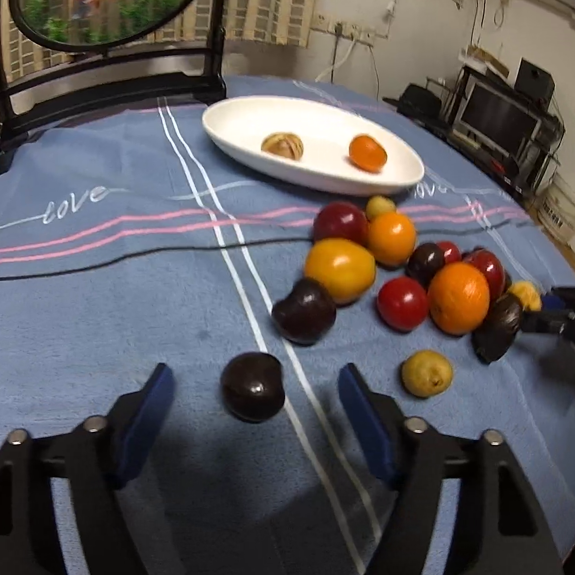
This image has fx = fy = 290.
For a 10 millimeters opening, is the small dark shiny round fruit seen at (253, 375) narrow enough?
A) Yes
B) No
B)
Estimate how far from the lens the pale yellow round fruit seen at (426, 371) is.
A) 68 millimeters
B) 123 millimeters
B)
The small dark shiny round fruit seen at (253, 375) is how far from the camera?
A) 55 millimeters
B) 26 millimeters
C) 13 millimeters
D) 114 millimeters
D)
